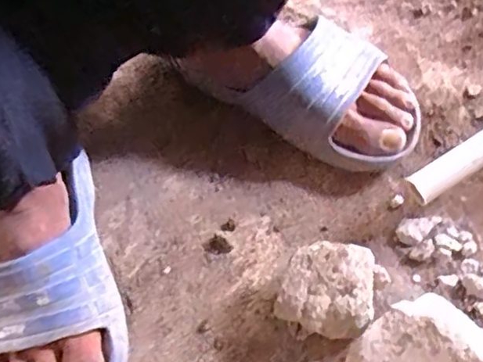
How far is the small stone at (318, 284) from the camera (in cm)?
45.4
